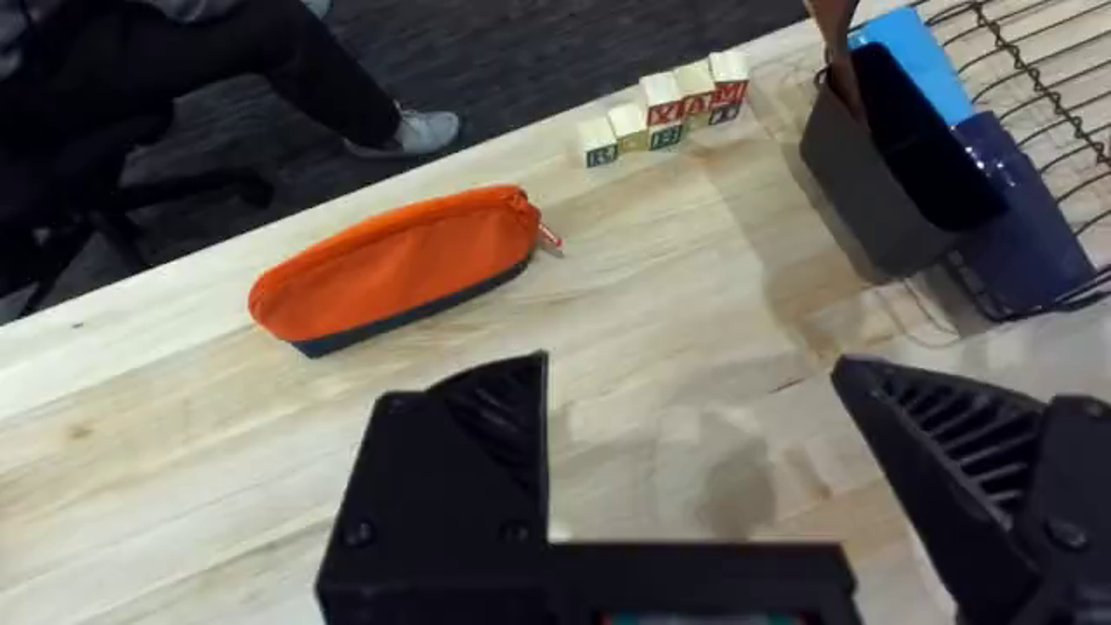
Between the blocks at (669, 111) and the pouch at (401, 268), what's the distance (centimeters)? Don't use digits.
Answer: twenty-six centimetres
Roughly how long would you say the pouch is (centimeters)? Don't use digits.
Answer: twenty-three centimetres
